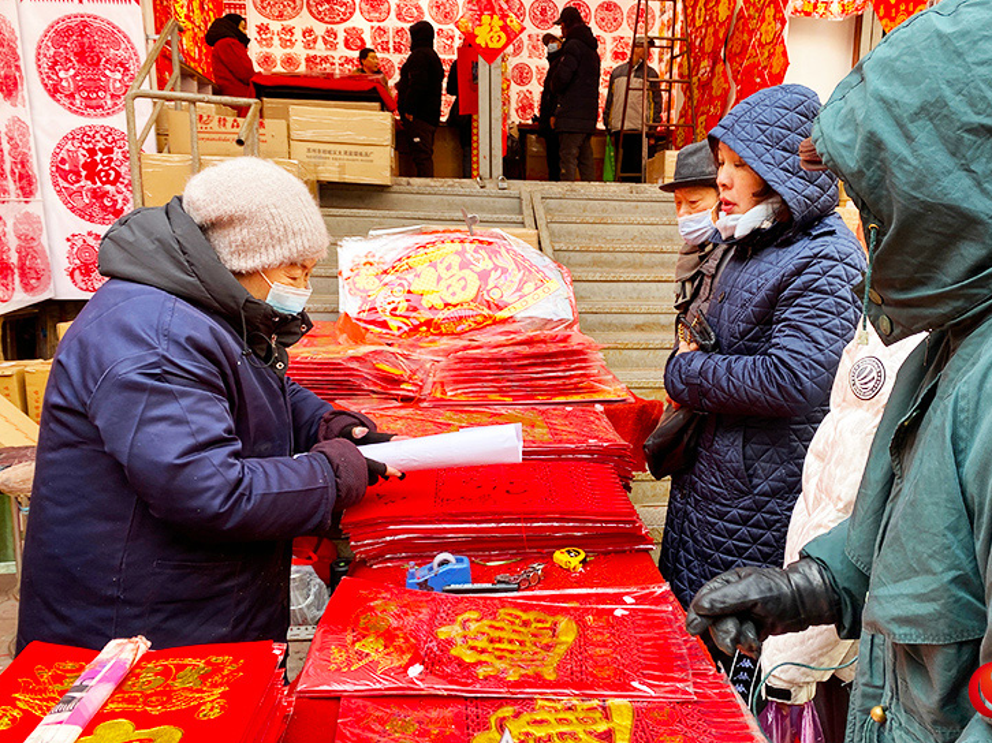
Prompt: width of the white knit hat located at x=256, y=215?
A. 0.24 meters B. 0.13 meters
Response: A

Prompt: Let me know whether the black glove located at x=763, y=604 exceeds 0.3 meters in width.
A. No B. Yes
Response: A

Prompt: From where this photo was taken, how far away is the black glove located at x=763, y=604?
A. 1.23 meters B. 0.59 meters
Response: A

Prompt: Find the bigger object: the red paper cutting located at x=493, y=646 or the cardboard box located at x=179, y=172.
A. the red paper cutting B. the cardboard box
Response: B

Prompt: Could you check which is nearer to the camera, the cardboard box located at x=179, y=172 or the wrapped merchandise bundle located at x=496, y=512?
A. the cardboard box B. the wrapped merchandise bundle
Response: B

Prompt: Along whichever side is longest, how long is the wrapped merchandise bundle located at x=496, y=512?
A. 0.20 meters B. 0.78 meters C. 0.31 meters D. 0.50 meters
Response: D

